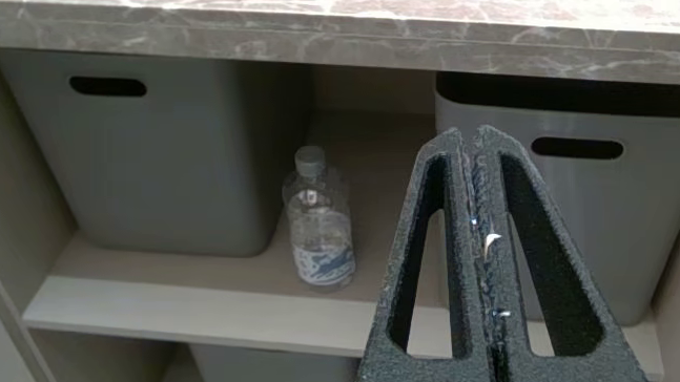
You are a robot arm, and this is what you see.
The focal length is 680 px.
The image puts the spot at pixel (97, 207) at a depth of 81.9 centimeters.
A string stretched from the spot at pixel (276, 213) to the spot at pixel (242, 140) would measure 17.5 centimeters.
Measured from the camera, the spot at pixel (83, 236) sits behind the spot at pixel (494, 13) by 48.0 centimeters.
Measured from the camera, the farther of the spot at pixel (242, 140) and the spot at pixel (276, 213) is the spot at pixel (276, 213).
